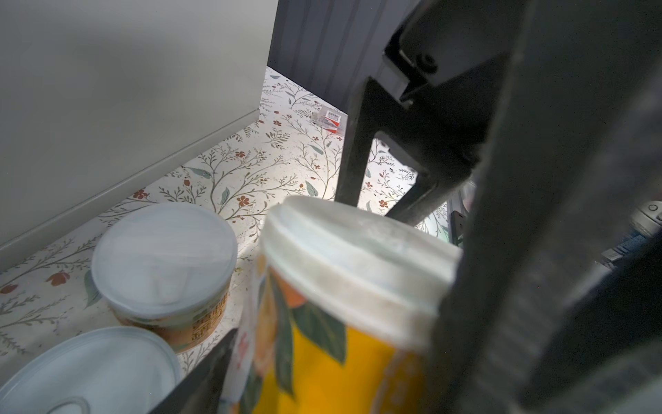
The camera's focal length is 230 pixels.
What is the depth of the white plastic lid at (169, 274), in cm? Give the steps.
True size ≈ 7.1 cm
Endpoints: (149, 206), (180, 312)
Apparent size = sqrt((180 - 149)^2 + (312 - 206)^2) = 110 px
Distance from the camera = focal length * true size / apparent size = 230 * 7.1 / 110 = 14.8 cm
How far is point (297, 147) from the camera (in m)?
0.428
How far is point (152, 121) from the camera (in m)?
0.229
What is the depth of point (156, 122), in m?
0.234
